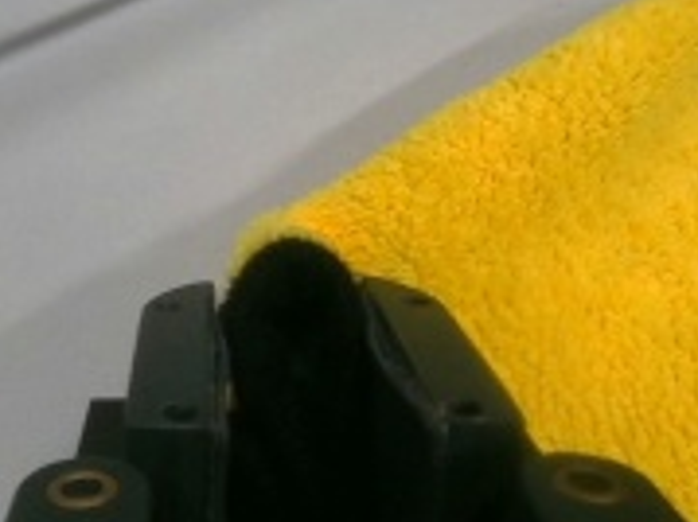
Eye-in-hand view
Can you tell how far the towel seen at (696, 309) is from the camera? In inches, please. Reply in plain English. Answer: 4.6 inches or so.
Compute the depth of point (298, 185) in camera coordinates. In inches, please. Reply in plain English. Answer: 5.4 inches, roughly.
